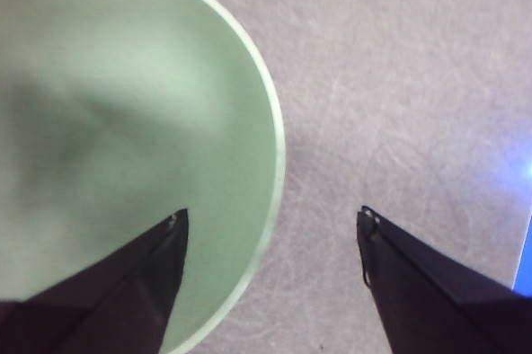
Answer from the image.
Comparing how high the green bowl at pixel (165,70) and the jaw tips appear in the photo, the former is higher.
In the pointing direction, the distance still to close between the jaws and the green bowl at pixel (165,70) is 0.119 m.
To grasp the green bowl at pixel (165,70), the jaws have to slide left.
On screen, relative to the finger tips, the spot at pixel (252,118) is higher.
